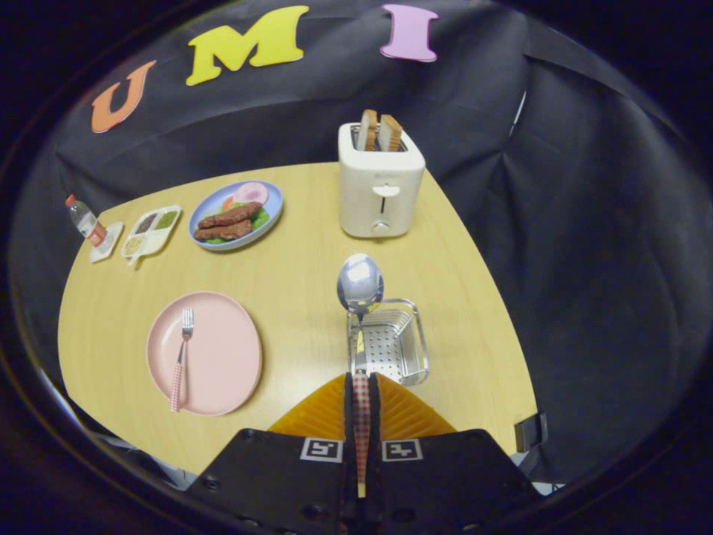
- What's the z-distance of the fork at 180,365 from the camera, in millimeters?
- 247 mm.
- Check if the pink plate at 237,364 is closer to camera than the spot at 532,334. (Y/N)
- Y.
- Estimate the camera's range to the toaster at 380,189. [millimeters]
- 315 mm.
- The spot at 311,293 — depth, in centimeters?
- 35.5 cm.
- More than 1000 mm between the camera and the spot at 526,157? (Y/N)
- N.
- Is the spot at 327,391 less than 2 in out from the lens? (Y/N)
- N.
